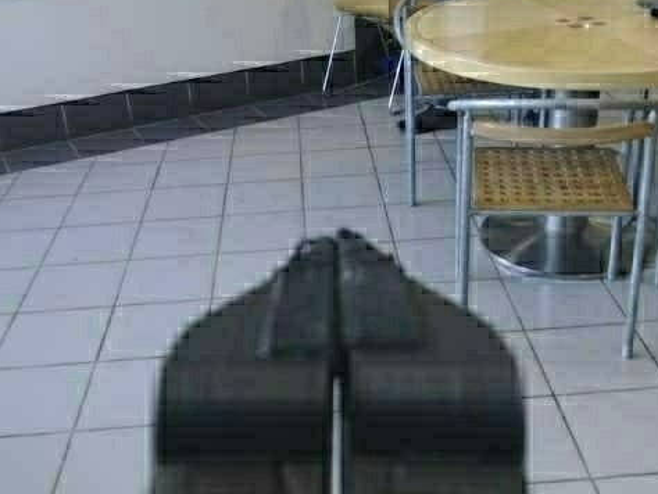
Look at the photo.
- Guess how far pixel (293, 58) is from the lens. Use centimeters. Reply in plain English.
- In this image, the depth of pixel (293, 58) is roughly 356.6 cm.
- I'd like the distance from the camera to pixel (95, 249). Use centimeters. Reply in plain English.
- The estimated depth of pixel (95, 249) from the camera is 264.3 cm.
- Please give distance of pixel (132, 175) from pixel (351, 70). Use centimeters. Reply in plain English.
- Pixel (132, 175) and pixel (351, 70) are 108.1 cm apart.
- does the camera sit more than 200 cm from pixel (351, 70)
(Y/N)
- Y.
